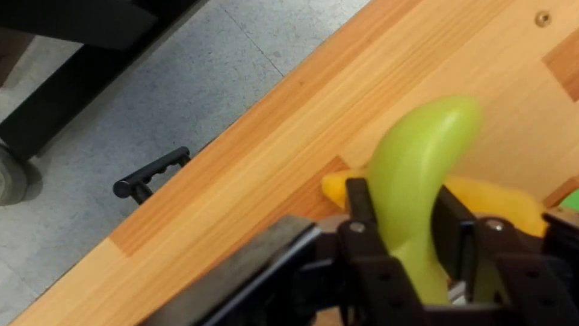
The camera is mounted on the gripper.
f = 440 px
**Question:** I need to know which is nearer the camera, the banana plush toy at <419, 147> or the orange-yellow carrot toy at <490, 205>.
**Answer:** The banana plush toy, I think.

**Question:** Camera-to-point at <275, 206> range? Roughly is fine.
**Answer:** Somewhere near 0.23 m.

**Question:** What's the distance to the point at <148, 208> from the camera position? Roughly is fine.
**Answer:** 0.23 m or so.

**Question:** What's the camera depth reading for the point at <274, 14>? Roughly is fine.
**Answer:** Somewhere near 0.73 m.

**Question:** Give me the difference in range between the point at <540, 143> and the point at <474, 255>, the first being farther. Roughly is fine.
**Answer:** My estimate is 0.10 m.

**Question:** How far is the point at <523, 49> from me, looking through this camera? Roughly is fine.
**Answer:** Depth: 0.21 m.

